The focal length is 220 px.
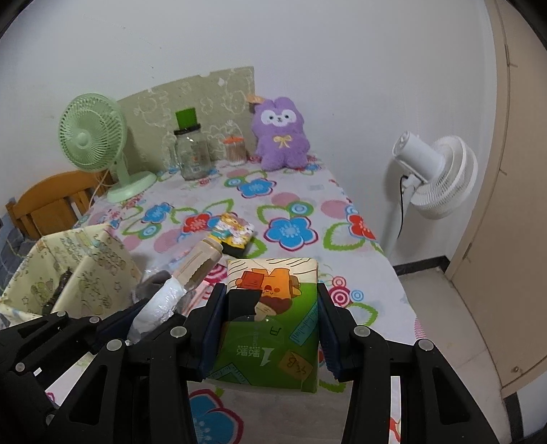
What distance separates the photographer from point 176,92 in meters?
0.533

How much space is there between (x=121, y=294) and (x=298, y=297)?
23.4 cm

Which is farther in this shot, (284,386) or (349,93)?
(349,93)

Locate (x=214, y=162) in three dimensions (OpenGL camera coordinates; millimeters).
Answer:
(-181, 185, -649)

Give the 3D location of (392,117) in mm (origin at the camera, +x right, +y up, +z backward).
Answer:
(402, 359, -610)

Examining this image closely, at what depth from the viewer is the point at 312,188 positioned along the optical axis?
451mm

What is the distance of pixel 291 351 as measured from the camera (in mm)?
82

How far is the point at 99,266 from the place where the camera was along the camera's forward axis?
185mm

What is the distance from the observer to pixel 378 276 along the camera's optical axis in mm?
249

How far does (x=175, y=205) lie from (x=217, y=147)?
285 mm

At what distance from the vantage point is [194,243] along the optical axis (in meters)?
0.297

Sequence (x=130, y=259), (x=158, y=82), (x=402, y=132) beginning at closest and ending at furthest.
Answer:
(x=130, y=259) → (x=158, y=82) → (x=402, y=132)

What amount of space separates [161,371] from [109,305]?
8.14 inches

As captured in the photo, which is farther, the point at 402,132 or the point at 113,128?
the point at 402,132

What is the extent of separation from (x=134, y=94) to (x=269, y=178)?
20.41 inches

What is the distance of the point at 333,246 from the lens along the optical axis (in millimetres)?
301

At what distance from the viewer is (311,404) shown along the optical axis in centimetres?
13.7

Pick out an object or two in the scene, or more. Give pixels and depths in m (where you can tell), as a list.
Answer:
- green cartoon tissue pack [271, 321]: 0.091 m
- wooden chair [52, 202]
